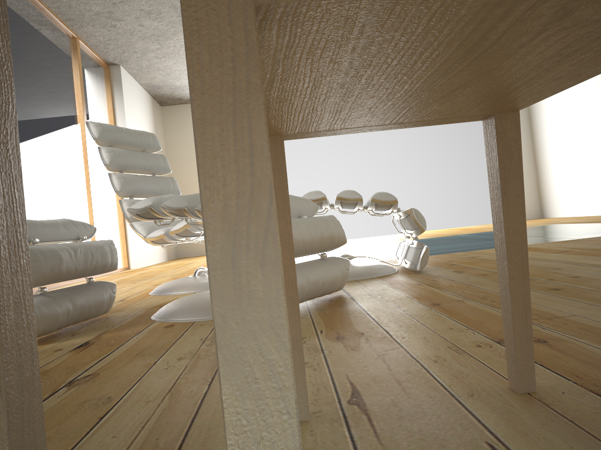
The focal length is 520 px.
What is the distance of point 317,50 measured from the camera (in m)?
0.37

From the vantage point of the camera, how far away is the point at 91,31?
5.20m

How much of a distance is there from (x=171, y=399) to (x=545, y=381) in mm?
591

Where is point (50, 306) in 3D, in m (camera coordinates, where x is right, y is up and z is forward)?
(-0.78, -0.30, 1.62)

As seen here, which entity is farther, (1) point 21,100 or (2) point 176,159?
(2) point 176,159

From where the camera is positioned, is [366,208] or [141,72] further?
[141,72]

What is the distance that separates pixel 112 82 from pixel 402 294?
17.9 ft

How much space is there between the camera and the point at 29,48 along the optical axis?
13.8ft

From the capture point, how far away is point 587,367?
0.81 m

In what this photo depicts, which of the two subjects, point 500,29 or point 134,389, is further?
point 134,389

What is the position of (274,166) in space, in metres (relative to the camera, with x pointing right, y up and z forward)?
(-0.03, 0.06, 0.68)

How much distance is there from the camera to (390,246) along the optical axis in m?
4.85

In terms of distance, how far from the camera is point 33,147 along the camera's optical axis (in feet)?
13.4

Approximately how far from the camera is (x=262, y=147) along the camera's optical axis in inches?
11.0

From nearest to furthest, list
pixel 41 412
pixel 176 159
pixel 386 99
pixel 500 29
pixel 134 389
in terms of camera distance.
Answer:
pixel 500 29, pixel 41 412, pixel 386 99, pixel 134 389, pixel 176 159

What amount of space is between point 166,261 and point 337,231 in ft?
19.4

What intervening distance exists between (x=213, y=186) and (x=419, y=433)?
491 millimetres

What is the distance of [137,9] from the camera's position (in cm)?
482

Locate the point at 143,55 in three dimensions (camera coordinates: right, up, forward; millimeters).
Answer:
(-1819, 1781, 6027)

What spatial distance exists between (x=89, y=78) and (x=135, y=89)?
4.22ft

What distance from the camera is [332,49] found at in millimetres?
371

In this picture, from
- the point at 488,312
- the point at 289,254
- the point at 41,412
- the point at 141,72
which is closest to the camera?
the point at 41,412

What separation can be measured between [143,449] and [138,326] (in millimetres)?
1083
